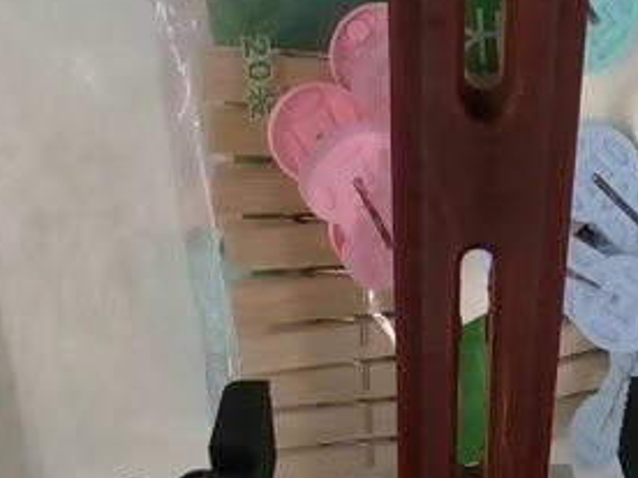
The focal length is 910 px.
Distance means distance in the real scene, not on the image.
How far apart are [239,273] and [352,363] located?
42 mm

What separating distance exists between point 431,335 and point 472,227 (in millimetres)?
15

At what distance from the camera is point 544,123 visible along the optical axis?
10.0 centimetres

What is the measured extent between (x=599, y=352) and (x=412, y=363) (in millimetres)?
171

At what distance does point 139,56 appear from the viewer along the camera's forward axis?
0.253m

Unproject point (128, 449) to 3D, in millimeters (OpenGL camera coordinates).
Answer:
(-67, -75, -322)

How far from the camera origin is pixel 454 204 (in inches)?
4.13

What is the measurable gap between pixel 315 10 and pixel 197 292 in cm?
8.9

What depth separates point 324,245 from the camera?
24.9 centimetres

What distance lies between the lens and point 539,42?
0.097m

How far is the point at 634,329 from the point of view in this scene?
237 mm

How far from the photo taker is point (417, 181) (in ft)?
0.342

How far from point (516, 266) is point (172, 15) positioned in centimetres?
16.4

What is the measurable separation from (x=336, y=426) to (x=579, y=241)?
0.298 ft

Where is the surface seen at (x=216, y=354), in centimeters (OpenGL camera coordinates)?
(-3.1, -3.5, -27.6)

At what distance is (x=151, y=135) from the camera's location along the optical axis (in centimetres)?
26.2

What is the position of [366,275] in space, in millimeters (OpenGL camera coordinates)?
(13, -10, -237)

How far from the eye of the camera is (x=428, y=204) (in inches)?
4.14
